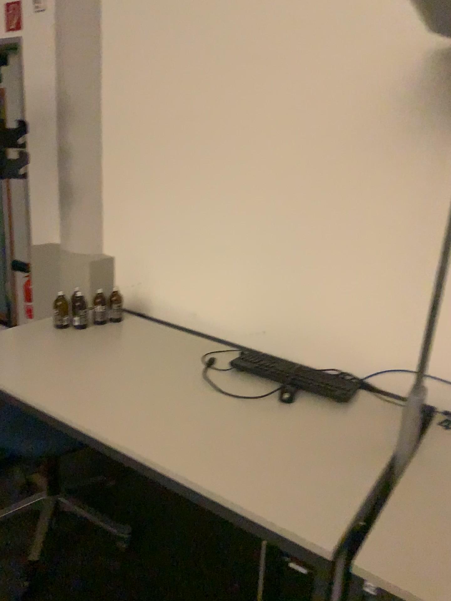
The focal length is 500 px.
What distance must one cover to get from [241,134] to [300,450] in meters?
1.24

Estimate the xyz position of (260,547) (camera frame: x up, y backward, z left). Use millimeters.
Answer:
(-779, -1535, -111)

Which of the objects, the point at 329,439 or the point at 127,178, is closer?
the point at 329,439

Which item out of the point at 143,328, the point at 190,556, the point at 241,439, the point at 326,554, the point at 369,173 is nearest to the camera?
the point at 326,554

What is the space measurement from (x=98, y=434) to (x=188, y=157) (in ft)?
4.11

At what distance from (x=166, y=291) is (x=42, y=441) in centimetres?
91

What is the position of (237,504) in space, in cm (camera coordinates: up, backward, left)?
(-50, -119, -3)

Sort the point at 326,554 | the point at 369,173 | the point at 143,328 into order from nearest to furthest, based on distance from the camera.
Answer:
the point at 326,554 → the point at 369,173 → the point at 143,328

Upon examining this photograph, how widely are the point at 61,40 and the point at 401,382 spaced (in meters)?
2.20

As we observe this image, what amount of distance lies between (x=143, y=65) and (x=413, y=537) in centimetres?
204

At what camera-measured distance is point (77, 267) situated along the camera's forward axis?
8.25ft

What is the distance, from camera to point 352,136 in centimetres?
175

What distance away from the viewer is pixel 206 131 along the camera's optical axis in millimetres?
2082

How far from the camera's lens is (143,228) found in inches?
94.1

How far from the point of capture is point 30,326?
2252 millimetres

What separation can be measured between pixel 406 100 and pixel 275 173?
0.53 meters

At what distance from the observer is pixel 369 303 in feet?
6.04

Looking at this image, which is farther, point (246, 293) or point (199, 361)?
point (246, 293)

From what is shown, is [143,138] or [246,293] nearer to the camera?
[246,293]

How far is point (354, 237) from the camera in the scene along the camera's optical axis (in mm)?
1819

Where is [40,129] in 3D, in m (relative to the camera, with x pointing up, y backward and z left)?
(0.85, -2.57, 0.95)

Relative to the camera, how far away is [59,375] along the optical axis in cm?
176

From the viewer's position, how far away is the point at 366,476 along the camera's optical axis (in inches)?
51.4
